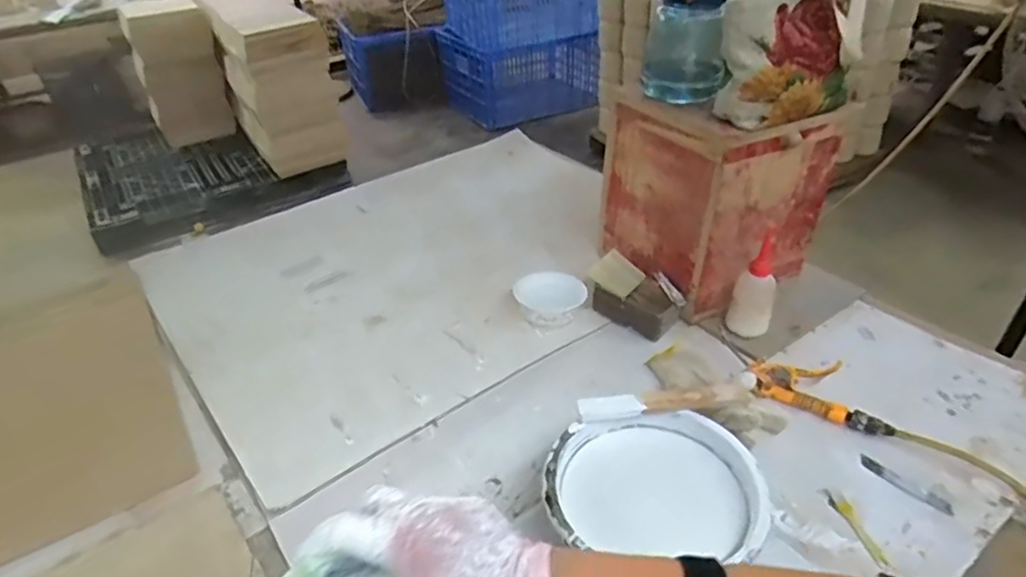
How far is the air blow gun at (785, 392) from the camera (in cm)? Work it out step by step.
Edge pixels: (756, 380), (896, 430)
Real span ≈ 20.0 cm
Span in pixels = √((896 − 756)² + (430 − 380)²) = 149 px
Focal length ≈ 620 px
Depth = focal length × real span ÷ span in pixels = 620 × 20.0 ÷ 149 = 83.2 cm
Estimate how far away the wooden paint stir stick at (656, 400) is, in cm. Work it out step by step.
Edge pixels: (579, 414), (756, 384)
Real span ≈ 21.1 cm
Span in pixels = √((756 − 579)² + (414 − 384)²) = 180 px
Depth = focal length × real span ÷ span in pixels = 620 × 21.1 ÷ 180 = 72.7 cm
